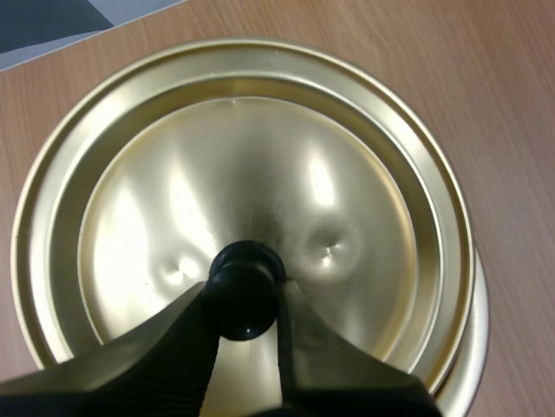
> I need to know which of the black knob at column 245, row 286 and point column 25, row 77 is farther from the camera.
Point column 25, row 77
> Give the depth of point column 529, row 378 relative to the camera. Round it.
7 inches
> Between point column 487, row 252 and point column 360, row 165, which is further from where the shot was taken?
Point column 487, row 252
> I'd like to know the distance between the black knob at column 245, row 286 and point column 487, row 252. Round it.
6 inches
